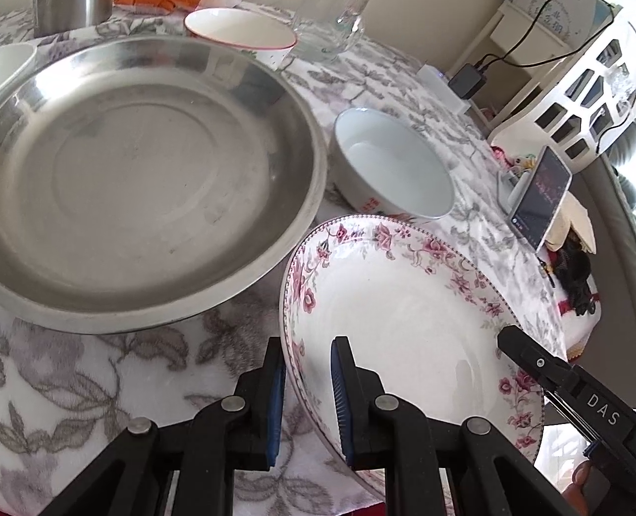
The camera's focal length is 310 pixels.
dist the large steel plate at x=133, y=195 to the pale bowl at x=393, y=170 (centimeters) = 21
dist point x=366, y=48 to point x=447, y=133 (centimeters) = 23
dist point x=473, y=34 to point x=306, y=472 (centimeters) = 86
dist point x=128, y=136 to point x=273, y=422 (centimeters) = 19
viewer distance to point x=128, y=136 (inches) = 6
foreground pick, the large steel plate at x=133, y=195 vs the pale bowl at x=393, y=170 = large steel plate
